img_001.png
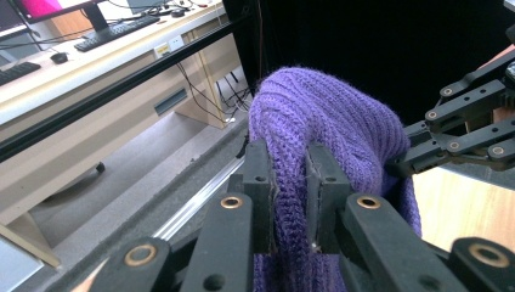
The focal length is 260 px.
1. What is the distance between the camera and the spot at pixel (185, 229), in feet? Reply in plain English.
Along the camera's viewing axis, the spot at pixel (185, 229) is 4.0 ft out.
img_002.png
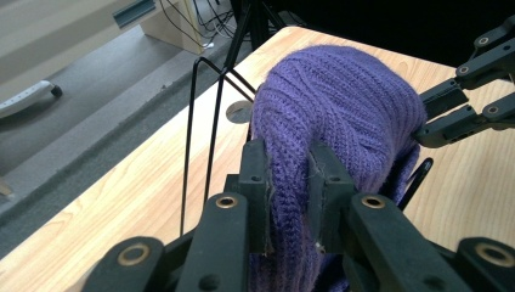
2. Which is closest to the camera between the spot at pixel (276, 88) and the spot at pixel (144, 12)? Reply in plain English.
The nearer to the camera, of the spot at pixel (276, 88) and the spot at pixel (144, 12), is the spot at pixel (276, 88).
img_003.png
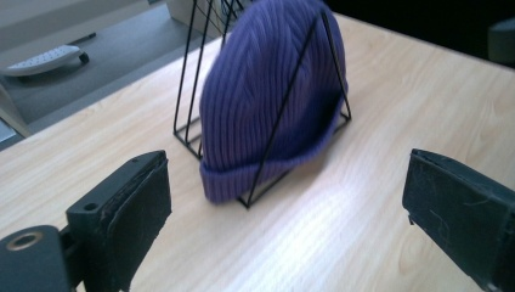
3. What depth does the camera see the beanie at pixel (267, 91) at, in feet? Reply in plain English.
The camera depth at the beanie at pixel (267, 91) is 0.7 ft.
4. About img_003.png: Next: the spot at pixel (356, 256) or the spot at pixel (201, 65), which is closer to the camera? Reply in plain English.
Of the spot at pixel (201, 65) and the spot at pixel (356, 256), the one nearer the lens is the spot at pixel (356, 256).
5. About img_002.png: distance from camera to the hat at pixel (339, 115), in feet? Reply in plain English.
Seen from the camera, the hat at pixel (339, 115) lies at a depth of 0.4 ft.
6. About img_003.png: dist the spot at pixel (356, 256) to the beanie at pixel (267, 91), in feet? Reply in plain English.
The spot at pixel (356, 256) and the beanie at pixel (267, 91) are 0.6 ft apart.
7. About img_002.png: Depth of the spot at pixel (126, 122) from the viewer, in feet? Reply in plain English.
The spot at pixel (126, 122) sits 4.2 ft from the camera.
